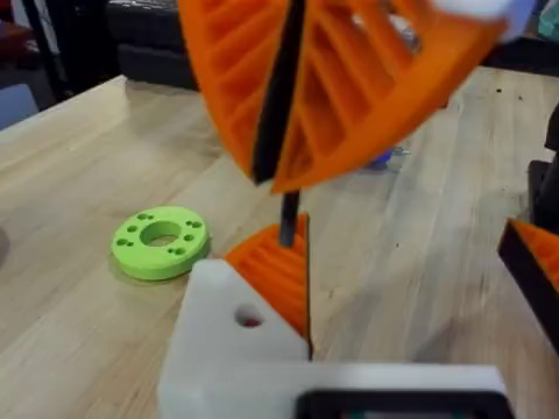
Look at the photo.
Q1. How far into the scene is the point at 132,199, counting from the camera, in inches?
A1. 19.3

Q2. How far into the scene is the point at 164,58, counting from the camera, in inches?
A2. 28.4

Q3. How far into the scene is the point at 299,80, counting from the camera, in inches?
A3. 4.5

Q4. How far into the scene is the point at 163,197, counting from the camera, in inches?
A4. 19.4

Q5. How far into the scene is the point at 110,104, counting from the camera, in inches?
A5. 27.5

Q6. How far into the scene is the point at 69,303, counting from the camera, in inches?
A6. 14.6

